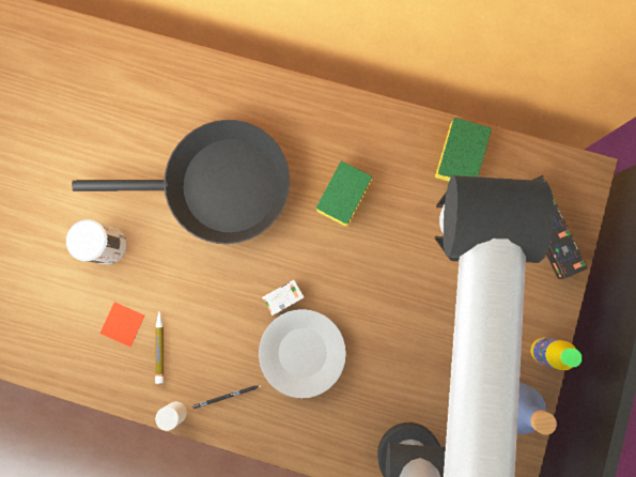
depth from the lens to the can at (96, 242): 43.1 in
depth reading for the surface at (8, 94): 49.0 in
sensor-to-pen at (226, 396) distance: 45.6 in
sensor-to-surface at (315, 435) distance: 45.3 in
